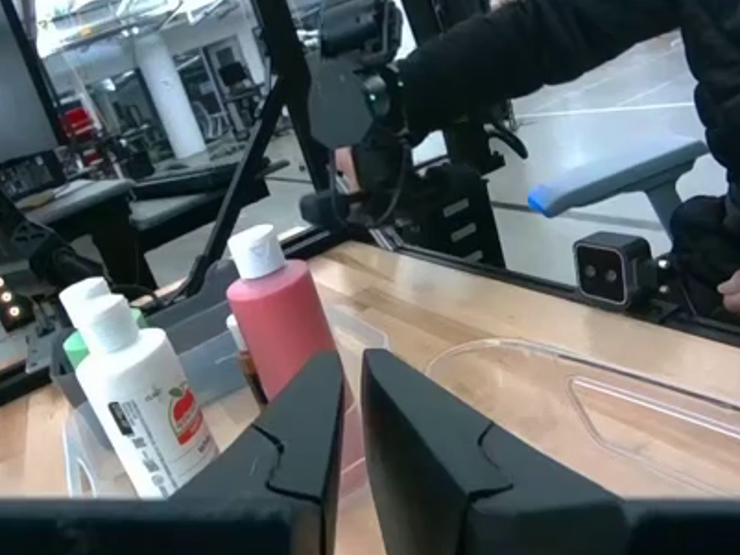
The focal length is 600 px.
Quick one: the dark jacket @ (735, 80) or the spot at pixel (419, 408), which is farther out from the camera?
the dark jacket @ (735, 80)

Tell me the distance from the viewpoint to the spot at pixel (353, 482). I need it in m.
0.376 m

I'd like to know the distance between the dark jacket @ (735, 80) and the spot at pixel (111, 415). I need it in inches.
19.6 in

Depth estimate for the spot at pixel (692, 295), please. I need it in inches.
17.7 in

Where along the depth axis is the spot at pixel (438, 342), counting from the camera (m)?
0.516 m

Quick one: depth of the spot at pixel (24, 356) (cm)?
73.5 cm

